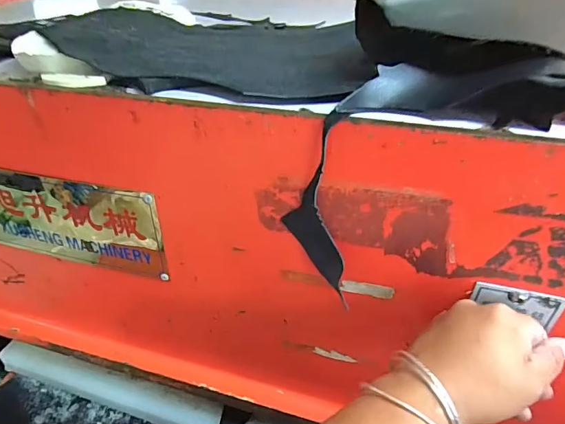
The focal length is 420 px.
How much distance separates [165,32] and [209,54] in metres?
0.089

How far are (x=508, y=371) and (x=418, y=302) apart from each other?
0.090 metres

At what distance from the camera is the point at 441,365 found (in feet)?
0.884

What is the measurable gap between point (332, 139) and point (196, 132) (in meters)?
0.100

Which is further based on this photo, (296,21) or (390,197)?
(296,21)

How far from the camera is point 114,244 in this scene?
0.407 meters

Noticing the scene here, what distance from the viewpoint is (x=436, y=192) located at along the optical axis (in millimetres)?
289

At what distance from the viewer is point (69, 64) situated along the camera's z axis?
341 mm

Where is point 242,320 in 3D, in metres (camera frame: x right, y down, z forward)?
(-0.041, 0.112, 0.418)

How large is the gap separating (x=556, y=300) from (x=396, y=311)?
0.111 m

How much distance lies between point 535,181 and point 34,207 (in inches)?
16.85

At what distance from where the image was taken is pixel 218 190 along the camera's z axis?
0.338 m

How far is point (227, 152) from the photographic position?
31.5 centimetres

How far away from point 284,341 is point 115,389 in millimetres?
296

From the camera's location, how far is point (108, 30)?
0.415 m

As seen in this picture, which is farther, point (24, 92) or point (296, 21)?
point (296, 21)

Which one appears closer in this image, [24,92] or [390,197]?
[390,197]

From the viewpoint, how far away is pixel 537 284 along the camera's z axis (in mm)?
306

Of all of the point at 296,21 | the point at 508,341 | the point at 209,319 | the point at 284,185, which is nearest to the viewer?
the point at 508,341

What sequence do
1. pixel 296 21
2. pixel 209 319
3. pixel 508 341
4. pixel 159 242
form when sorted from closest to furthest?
pixel 508 341, pixel 159 242, pixel 209 319, pixel 296 21

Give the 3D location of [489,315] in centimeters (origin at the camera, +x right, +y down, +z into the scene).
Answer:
(13.5, 6.9, 27.8)

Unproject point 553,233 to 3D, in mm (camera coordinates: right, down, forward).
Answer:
(174, 15, 283)

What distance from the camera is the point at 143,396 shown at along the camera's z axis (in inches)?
21.24
